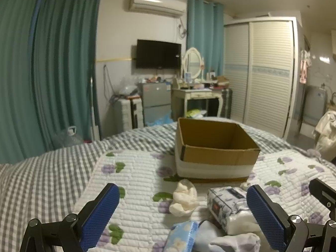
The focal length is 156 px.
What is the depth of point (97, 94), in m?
1.781
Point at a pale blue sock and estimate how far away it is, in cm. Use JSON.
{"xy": [231, 245], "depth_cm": 17.8}
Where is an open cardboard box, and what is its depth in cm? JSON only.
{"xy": [215, 151], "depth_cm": 35.5}
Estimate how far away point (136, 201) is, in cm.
32.8
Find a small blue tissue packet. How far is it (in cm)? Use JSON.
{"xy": [180, 240], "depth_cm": 21.7}
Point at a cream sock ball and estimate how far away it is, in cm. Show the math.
Location: (184, 199)
Endpoints: (172, 195), (199, 202)
Size in pixels = √((199 − 172)² + (202 − 195)²) = 28 px
Real size ≈ 5.6 cm
Depth = focal length × real size ÷ size in pixels = 156 × 5.6 ÷ 28 = 31.2 cm
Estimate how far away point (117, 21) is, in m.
1.509
